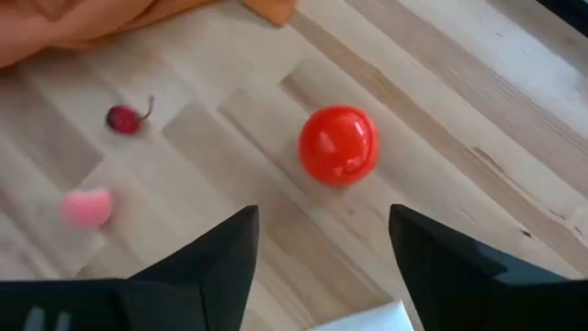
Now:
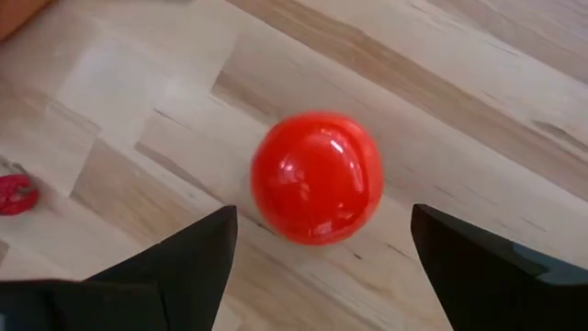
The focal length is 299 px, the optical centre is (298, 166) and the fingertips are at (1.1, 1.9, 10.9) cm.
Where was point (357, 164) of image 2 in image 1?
[367, 141]
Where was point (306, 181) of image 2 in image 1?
[335, 142]
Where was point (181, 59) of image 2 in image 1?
[263, 61]
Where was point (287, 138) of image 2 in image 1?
[327, 116]
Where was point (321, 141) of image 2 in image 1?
[349, 120]
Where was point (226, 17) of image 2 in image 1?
[298, 44]
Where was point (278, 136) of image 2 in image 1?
[321, 115]
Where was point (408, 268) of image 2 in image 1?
[381, 226]
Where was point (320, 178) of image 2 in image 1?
[344, 142]
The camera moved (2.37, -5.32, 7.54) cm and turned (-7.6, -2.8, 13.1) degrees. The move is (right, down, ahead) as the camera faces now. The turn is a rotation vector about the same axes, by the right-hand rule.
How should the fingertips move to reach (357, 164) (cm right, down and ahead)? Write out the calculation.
In image 1: (367, 141)
Lens distortion: small
Without the rotation = (367, 141) rotated by (7.6, 2.8, -13.1) degrees = (372, 83)
Disparity in y = 83 - 164 = -81 px
Pixels from centre = 83 - 166 = -83 px
Depth = (focal length * move down - pixels from centre * move ahead) / disparity = (299 * (-5.32) - (-83) * 7.54) / (-81) = (-1590.68 - (-625.82)) / (-81) = -964.86 / (-81) = 11.9 cm
Right of the camera = (x - centre x) * depth / focal length = (357 - 298) * 11.9 / 299 = 2.3 cm
Down from the camera = (y - centre y) * depth / focal length = (164 - 166) * 11.9 / 299 = -0.1 cm
From the fingertips = (right, down, depth) - fingertips = (2.3, -0.1, 11.9) - (1.1, 1.9, 10.9) = (1.2, -2.0, 1.0) cm
If I closed now, would that point be between the fingertips? no
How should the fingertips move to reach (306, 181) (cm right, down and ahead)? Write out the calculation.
In image 1: (335, 142)
Lens distortion: small
Without the rotation = (335, 142) rotated by (7.6, 2.8, -13.1) degrees = (340, 92)
Disparity in y = 92 - 181 = -89 px
Pixels from centre = 92 - 166 = -74 px
Depth = (focal length * move down - pixels from centre * move ahead) / disparity = (299 * (-5.32) - (-74) * 7.54) / (-89) = (-1590.68 - (-557.96)) / (-89) = -1032.72 / (-89) = 11.6 cm
Right of the camera = (x - centre x) * depth / focal length = (306 - 298) * 11.6 / 299 = 0.3 cm
Down from the camera = (y - centre y) * depth / focal length = (181 - 166) * 11.6 / 299 = 0.6 cm
From the fingertips = (right, down, depth) - fingertips = (0.3, 0.6, 11.6) - (1.1, 1.9, 10.9) = (-0.8, -1.3, 0.7) cm
If I closed now, would that point be between the fingertips? maybe
